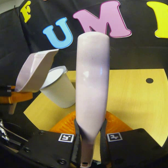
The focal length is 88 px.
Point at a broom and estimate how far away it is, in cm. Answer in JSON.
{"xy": [91, 83], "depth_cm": 8.9}
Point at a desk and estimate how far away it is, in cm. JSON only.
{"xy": [137, 97], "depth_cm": 41.9}
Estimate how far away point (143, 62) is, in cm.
53.1
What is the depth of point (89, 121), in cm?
9.1
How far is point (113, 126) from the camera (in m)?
0.085
